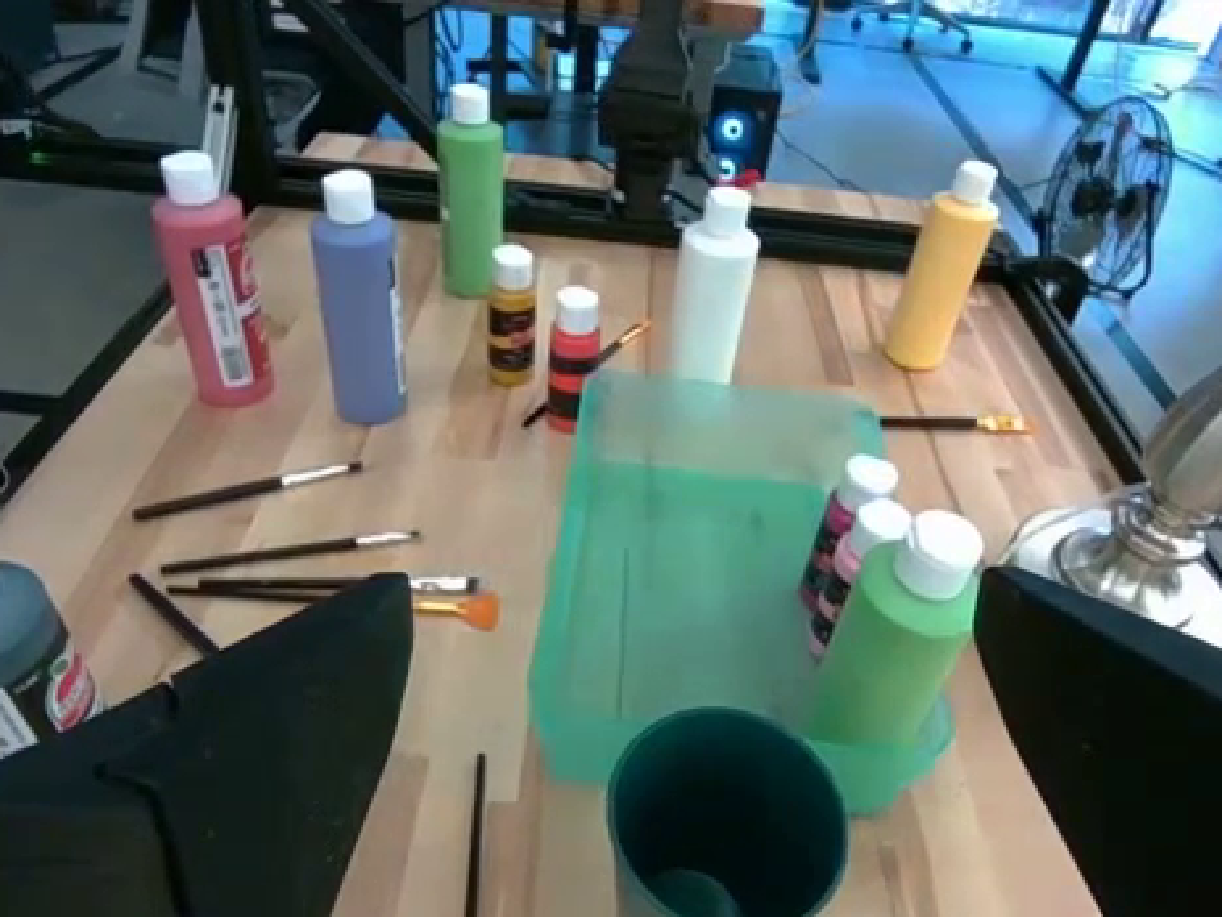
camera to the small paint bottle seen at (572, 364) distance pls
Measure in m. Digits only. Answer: 0.557
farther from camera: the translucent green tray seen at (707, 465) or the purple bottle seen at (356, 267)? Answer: translucent green tray
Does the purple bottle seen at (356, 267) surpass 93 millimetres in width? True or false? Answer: False.
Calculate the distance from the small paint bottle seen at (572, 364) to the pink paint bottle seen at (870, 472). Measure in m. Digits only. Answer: 0.215
